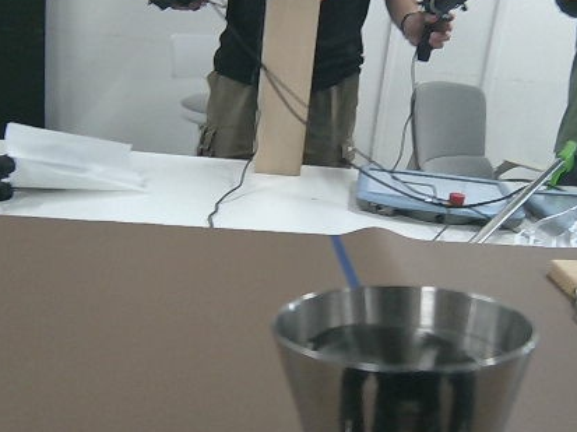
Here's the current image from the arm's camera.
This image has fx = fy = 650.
For the spot at (249, 361) versus the spot at (326, 274), closer to the camera is the spot at (249, 361).
For the spot at (285, 74) versus the spot at (264, 329), closer to the camera is the spot at (264, 329).
For the spot at (201, 397) versus the spot at (570, 238), closer to the camera is the spot at (201, 397).
Straight-line distance, the spot at (249, 361) to the spot at (201, 397): 0.051 meters.
The spot at (553, 360) appears at a camera distance of 0.478 meters.
